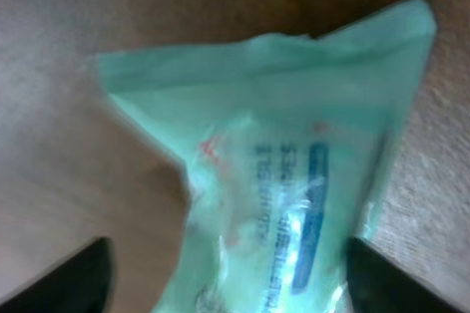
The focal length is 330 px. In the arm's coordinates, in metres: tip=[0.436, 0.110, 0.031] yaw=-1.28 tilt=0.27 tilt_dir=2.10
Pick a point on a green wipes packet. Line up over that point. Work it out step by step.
Green wipes packet: at (273, 109)
Spot straight below the gripper: (249, 181)
Gap right in the image ≈ 0.009 m
Gap up in the image ≈ 0.037 m
Image right, in the arm's axes = (cos(yaw), sin(yaw)) = (cos(-1.28), sin(-1.28)) = (0.287, -0.958)
Image up, in the arm's axes = (-sin(yaw), cos(yaw)) = (0.958, 0.287)
Move = gap right × image right + gap up × image up = 0.009 × (0.287, -0.958) + 0.037 × (0.958, 0.287) = (0.038, 0.002) m
New position = tip + move = (0.436, 0.110) + (0.038, 0.002) = (0.474, 0.112) m
Distance to move = √(0.038² + 0.002²) = 0.038 m
Lined up to begin with (within 0.02 m)? 0.038 ≥ 0.02, so no
